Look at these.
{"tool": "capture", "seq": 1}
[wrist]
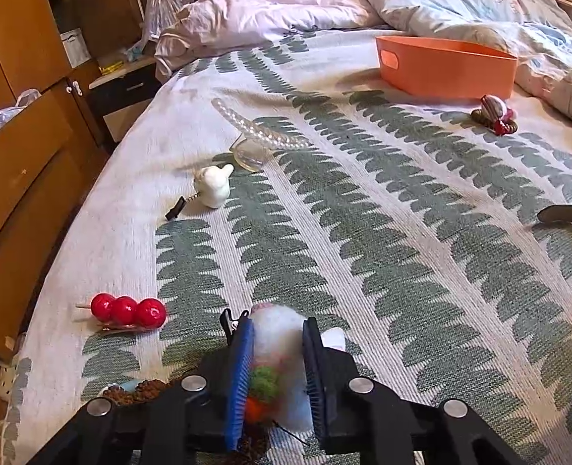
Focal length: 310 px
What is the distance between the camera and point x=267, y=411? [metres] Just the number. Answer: 0.104
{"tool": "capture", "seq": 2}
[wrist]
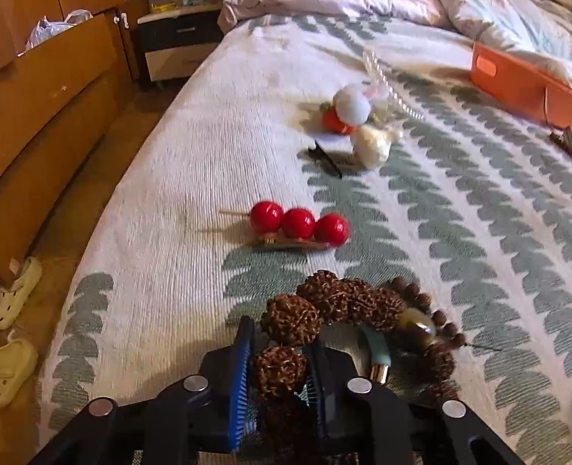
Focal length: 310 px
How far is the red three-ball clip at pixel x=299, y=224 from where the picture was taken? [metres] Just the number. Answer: 0.164
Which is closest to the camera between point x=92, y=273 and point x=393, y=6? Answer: point x=92, y=273
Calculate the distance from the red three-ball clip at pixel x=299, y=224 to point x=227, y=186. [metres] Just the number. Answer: 0.075
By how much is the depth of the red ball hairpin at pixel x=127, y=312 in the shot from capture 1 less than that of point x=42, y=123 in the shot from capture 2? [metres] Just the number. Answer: 0.422
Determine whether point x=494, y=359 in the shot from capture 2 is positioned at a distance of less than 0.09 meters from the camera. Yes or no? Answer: No
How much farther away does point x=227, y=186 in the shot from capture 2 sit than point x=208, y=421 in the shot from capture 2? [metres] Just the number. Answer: 0.151
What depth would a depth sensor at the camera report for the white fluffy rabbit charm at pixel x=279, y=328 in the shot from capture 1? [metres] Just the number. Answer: 0.116
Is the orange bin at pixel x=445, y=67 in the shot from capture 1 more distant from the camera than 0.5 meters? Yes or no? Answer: No
